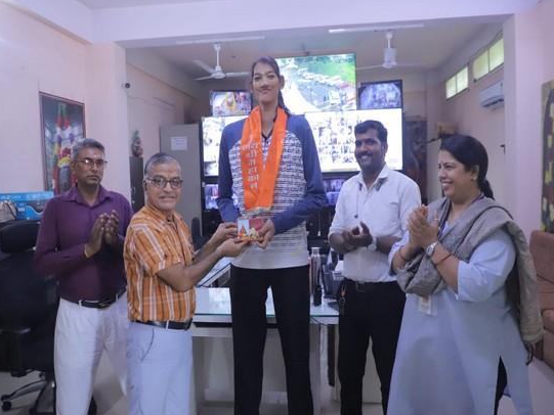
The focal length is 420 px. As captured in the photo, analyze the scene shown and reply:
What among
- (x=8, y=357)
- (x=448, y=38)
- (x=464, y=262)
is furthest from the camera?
(x=448, y=38)

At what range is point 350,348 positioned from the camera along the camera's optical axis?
1.92 m

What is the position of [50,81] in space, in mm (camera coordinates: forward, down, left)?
(3877, -1156, 2066)

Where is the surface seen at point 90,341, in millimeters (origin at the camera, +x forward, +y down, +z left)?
(1954, 618, 855)

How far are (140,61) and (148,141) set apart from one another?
1.15 meters

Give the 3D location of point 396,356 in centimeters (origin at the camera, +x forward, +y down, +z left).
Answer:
(157, 56, -45)

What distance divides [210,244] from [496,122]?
534 cm

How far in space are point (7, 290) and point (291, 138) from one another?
178cm

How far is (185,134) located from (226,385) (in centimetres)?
471

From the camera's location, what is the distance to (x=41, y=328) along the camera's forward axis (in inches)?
96.6

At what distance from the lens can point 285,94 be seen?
232 inches

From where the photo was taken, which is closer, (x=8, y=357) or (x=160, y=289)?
(x=160, y=289)

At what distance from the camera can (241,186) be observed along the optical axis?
1726 millimetres

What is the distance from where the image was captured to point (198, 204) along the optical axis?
6691 millimetres

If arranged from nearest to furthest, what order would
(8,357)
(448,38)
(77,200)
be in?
(77,200) → (8,357) → (448,38)

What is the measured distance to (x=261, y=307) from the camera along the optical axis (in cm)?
173

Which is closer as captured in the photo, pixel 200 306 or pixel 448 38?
pixel 200 306

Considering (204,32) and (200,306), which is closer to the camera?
(200,306)

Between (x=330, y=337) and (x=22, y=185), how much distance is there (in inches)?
110

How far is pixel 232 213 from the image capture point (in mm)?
1763

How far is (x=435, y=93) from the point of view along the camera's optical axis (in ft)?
25.6

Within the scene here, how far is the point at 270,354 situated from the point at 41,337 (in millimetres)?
1301

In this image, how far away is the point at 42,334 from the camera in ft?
7.93
